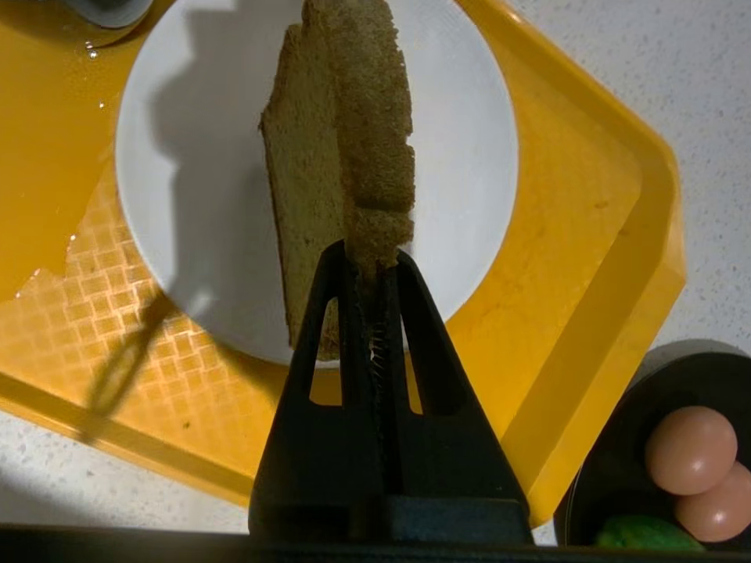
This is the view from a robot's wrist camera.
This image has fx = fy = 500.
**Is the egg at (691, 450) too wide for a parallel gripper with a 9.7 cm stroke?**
no

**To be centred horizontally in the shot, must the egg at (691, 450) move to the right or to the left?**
left

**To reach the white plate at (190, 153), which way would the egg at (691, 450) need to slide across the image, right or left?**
left

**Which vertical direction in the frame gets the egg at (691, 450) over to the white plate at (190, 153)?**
up

